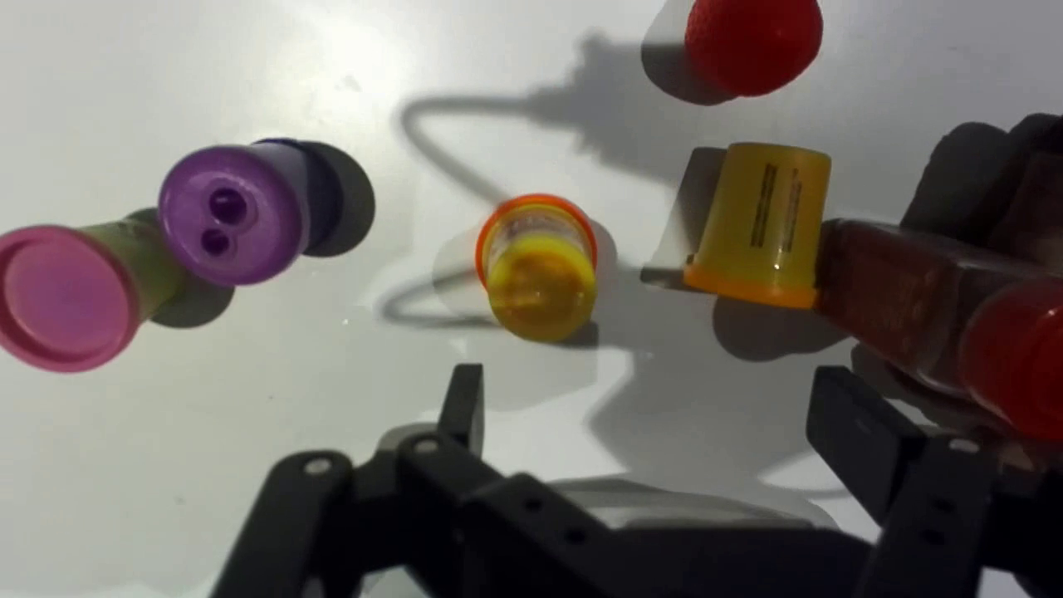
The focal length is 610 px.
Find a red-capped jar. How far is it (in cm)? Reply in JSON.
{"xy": [905, 300], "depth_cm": 20.9}
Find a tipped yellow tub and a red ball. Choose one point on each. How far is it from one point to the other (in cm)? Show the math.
Tipped yellow tub: pixel (759, 220), depth ≈ 21.9 cm
Red ball: pixel (751, 42), depth ≈ 20.3 cm
Difference across the image ≈ 5.8 cm
Depth difference = 21.9 - 20.3 = 1.6 cm
Total distance = √(difference across the image² + depth difference²) = √(5.8² + 1.6²) = 6.0 cm
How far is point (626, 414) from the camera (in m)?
0.29
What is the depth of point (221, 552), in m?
0.30
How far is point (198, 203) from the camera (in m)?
0.19
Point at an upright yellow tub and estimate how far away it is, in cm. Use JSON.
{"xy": [540, 281], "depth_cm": 20.2}
